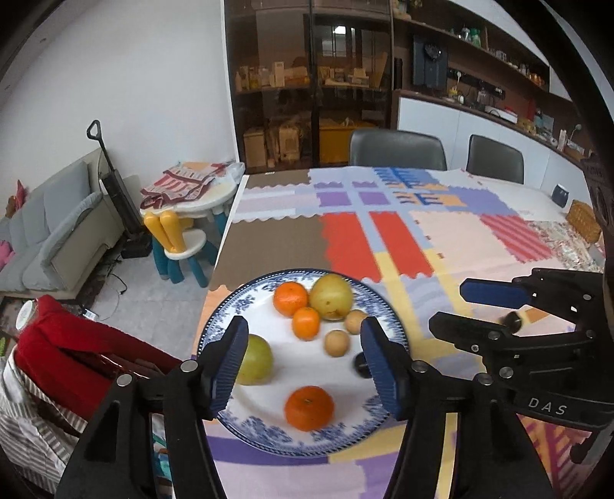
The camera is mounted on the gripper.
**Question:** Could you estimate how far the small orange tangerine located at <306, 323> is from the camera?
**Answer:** 0.226 m

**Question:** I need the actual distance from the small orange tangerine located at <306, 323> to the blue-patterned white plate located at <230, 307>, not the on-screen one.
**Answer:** 0.094 m

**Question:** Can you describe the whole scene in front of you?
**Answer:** You are looking over a dining table with a colourful patchwork-style tablecloth, where a plate of fruit sits between black gripper fingers. Two dark chairs stand at the far side of the table, in front of a glass-doored cabinet and a cluttered counter. To the left are a grey sofa, a small children's table with a yellow and blue chair, and a red cloth draped near the table.

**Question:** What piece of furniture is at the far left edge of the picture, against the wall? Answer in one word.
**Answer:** Sofa

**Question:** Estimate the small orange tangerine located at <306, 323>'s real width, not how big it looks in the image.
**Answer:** 0.029 m

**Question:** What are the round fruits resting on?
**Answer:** The fruits are on a white plate with a blue patterned rim.

